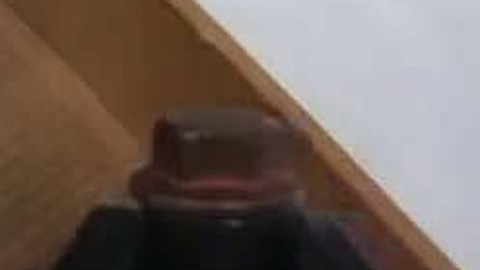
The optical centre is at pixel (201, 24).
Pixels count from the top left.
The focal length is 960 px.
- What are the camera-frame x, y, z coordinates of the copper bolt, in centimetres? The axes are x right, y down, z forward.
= (0.2, 1.5, 10.7)
